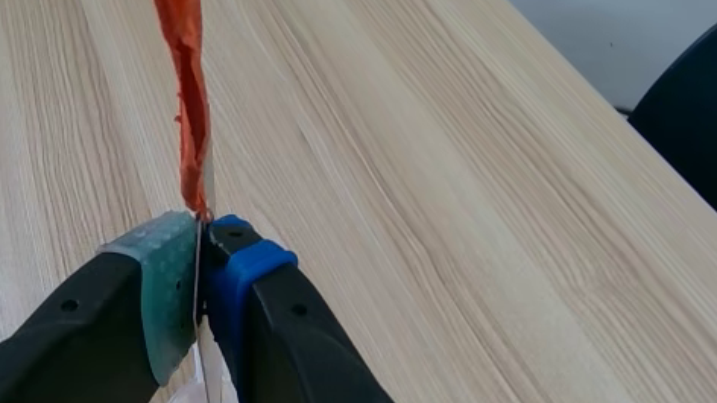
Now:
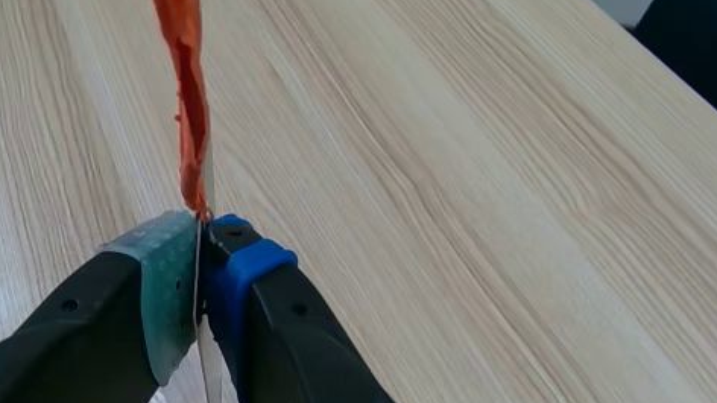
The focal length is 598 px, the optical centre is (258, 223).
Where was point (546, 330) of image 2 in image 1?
[544, 396]
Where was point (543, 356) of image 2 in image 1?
out of view
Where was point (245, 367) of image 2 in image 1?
on the gripper
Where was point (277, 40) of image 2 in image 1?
[305, 105]
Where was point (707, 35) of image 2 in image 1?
[697, 128]
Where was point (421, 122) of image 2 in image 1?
[436, 193]
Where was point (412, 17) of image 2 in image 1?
[431, 92]
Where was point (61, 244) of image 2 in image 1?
hidden
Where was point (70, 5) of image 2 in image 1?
[113, 56]
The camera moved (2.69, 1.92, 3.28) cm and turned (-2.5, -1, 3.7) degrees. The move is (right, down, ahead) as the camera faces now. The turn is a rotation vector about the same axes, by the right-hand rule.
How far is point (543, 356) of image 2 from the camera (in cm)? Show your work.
Same point in image 1: out of view, so can't triangulate
Depth ~ 33.5 cm
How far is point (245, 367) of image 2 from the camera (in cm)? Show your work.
Same point in image 1: it moves with the camera, so can't triangulate
Depth ~ 10.4 cm
